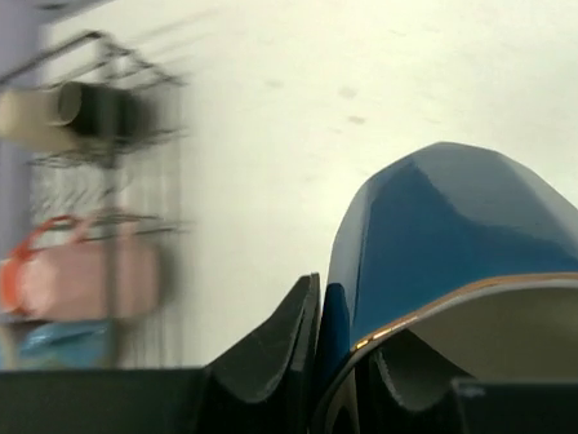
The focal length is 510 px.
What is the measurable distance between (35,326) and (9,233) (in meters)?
0.30

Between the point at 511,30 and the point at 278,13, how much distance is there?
0.25m

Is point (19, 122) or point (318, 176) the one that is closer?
point (318, 176)

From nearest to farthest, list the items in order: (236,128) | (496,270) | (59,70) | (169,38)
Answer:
(496,270)
(236,128)
(169,38)
(59,70)

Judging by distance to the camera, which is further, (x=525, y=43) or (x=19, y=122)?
(x=19, y=122)

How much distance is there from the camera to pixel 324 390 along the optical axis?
0.312 feet

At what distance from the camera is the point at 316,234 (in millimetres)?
472

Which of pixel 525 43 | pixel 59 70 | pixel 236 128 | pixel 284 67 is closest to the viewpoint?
pixel 525 43

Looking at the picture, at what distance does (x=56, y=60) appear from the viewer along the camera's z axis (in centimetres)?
83.7

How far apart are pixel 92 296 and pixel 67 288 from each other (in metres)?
0.02

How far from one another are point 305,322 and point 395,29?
38.1 centimetres

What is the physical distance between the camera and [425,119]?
0.41 m

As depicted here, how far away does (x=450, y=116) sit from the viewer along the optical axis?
39.2 centimetres

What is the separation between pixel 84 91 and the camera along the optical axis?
566 mm

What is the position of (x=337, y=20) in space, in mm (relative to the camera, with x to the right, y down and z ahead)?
(46, -185, 472)

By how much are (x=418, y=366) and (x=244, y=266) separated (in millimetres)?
454

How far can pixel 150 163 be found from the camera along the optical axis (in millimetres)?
650

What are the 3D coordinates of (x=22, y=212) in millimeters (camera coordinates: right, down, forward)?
(-403, -7, 809)

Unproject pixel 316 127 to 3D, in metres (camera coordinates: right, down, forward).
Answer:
(0.027, -0.085, 0.480)

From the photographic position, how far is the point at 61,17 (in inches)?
32.60

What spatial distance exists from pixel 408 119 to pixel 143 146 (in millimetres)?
374

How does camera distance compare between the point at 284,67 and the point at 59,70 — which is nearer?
the point at 284,67

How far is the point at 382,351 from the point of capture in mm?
90
